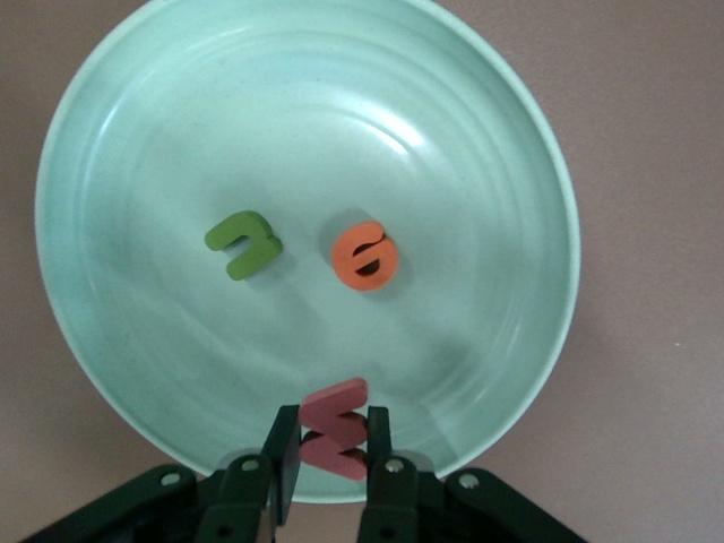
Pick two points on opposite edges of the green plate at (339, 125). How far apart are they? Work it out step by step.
Physical size ≈ 19.5 cm
Edges: (37, 238), (579, 238)
Apparent size = 579 − 37 = 542 px
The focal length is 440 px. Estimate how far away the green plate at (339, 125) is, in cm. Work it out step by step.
Depth = focal length × physical size ÷ apparent size = 440 × 19.5 ÷ 542 = 15.8 cm
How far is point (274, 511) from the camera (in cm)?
11.8
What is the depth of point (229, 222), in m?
0.171
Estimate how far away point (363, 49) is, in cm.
15.0
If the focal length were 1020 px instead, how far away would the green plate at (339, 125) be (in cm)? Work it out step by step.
Depth = focal length × physical size ÷ apparent size = 1020 × 19.5 ÷ 542 = 36.7 cm
